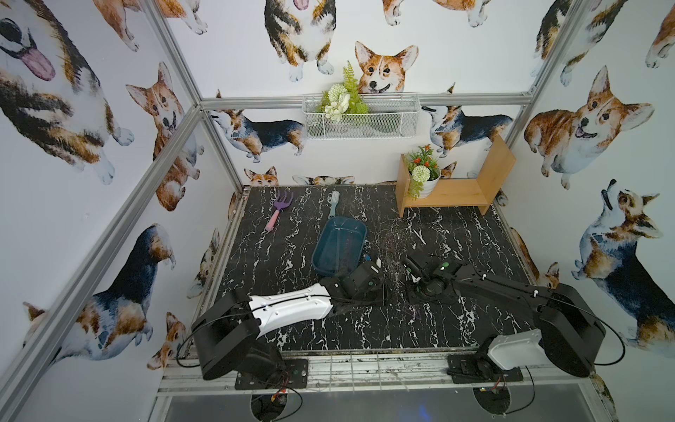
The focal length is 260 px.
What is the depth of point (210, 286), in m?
0.960
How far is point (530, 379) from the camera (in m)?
0.734
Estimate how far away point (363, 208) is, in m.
1.160
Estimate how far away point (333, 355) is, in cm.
79.8
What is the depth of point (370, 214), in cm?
113.8
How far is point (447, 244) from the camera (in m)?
1.033
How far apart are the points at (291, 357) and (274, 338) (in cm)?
8.3
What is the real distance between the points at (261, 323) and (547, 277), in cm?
96.8
